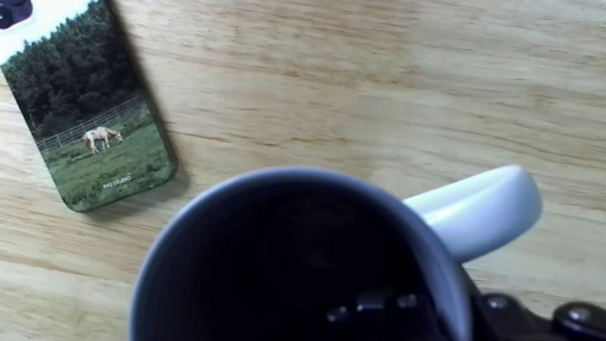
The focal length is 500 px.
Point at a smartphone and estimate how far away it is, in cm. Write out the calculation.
Pixel: (81, 99)
Edge pixels: (15, 100), (132, 51)
Size in pixels = sqrt((132 - 15)^2 + (100 - 51)^2) = 127 px
Real size: about 7.6 cm
Distance = focal length * real size / size in pixels = 500 * 7.6 / 127 = 29.9 cm
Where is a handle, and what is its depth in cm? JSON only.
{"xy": [485, 215], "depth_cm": 14.7}
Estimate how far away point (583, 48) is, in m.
0.285
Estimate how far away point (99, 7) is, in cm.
28.1
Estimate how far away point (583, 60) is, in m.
0.286
